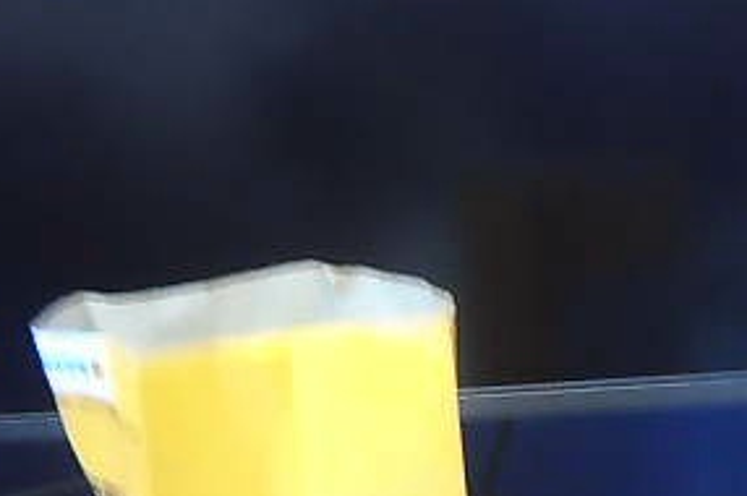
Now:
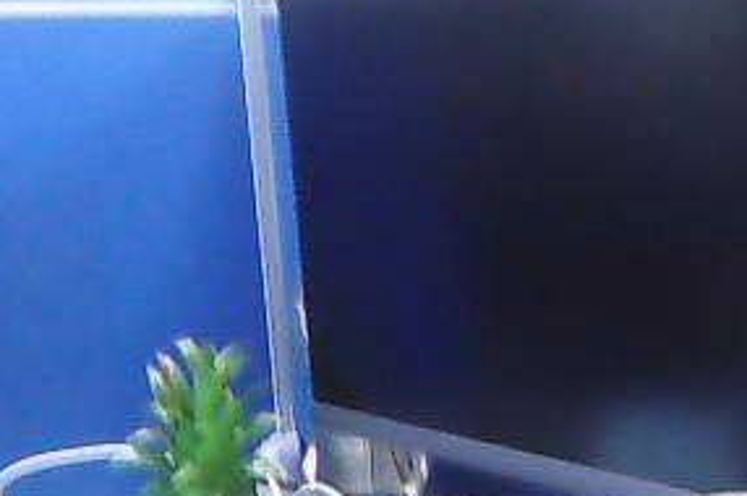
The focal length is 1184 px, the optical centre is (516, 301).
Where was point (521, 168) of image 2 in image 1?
[20, 144]
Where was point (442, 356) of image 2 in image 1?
out of view
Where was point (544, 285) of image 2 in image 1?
[60, 248]
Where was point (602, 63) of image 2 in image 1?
[78, 38]
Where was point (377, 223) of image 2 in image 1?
out of view
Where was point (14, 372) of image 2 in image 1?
out of view
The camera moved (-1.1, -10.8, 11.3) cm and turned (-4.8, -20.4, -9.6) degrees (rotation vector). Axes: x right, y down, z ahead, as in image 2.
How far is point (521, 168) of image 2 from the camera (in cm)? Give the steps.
Match in image 1: (20, 144)
Lens distortion: small
With the camera's turn undone = (20, 144) rotated by (4.8, 20.4, 9.6) degrees = (501, 14)
Shift in y = 14 - 168 = -154 px
Pixels from centre = 14 - 301 = -287 px
Depth = (focal length * move down - pixels from centre * move ahead) / shift = (1184 * (-10.8) - (-287) * 11.3) / (-154) = (-12787.2 - (-3243.1)) / (-154) = -9544.1 / (-154) = 62.0 cm
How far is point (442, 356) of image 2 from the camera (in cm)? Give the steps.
Match in image 1: out of view, so can't triangulate
Depth ~ 69.7 cm
